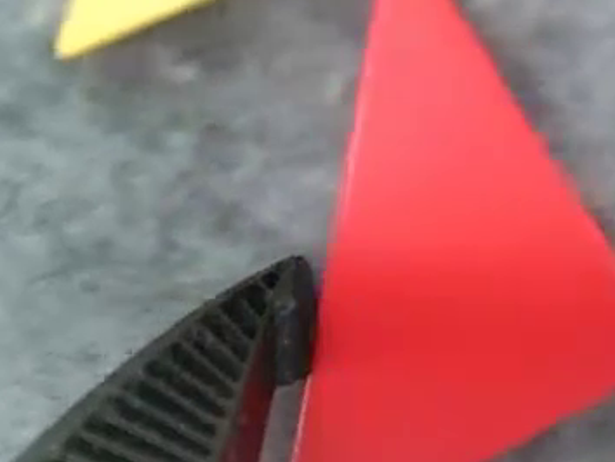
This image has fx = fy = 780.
Depth of the spot at pixel (511, 174) from the viewer?
About 0.103 m
How far does the spot at pixel (598, 259) lie from the point of view of this shot?
About 0.104 m
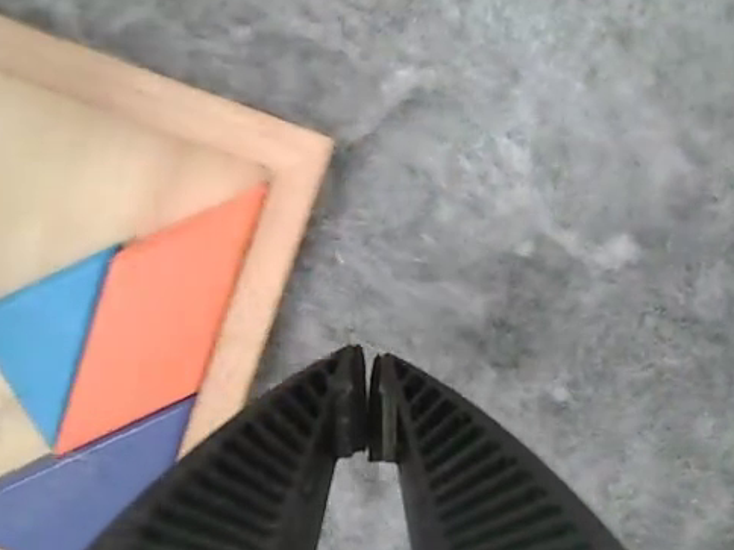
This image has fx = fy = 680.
Depth of the spot at pixel (47, 287) from the viewer?
About 0.150 m
How far does the spot at pixel (260, 306) lie from the point of view of this shot?
About 0.152 m
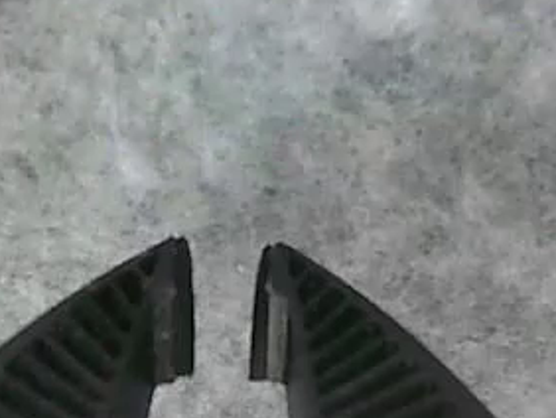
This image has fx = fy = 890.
Depth of the spot at pixel (371, 14) from the viewer?
About 0.118 m
How far does the spot at pixel (334, 71) lie from the point of view of this shot?
About 0.122 m
